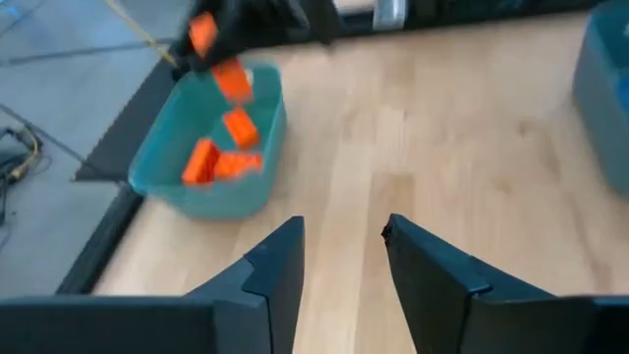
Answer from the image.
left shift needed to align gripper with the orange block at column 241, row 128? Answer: yes
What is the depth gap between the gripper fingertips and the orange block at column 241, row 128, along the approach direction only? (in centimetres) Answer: 32.8 cm
